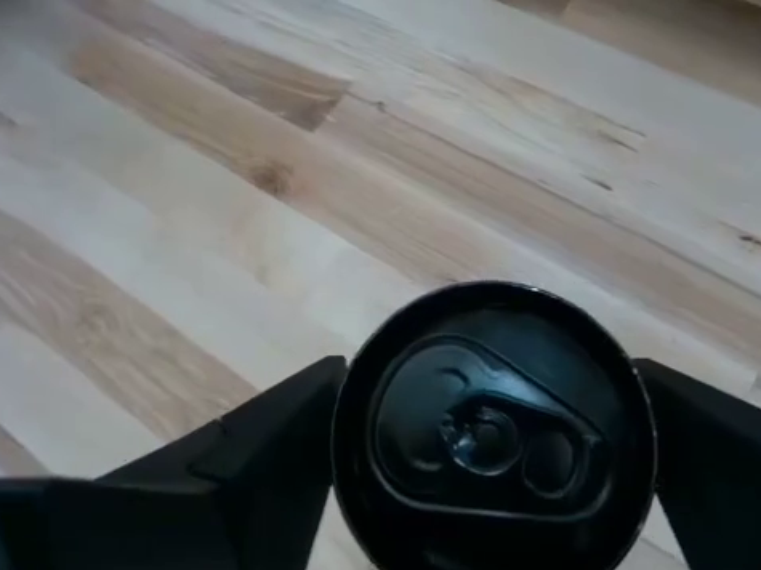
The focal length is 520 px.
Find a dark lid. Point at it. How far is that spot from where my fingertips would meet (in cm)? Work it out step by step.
Where the fingertips would meet: at (490, 380), depth ≈ 10.9 cm
Dark lid: at (492, 442), depth ≈ 8.9 cm
Ahead = object depth − fingertip depth = 8.9 − 10.9 = -2.0 cm
Right of the fingertips ≈ -0.1 cm
Down from the fingertips ≈ 0.7 cm
Distance = √(ahead² + right² + down²) = √((-2.0)² + (-0.1)² + 0.7²) = 2.1 cm
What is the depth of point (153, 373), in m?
0.270
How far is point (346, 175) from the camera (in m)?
0.290
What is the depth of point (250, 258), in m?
0.282
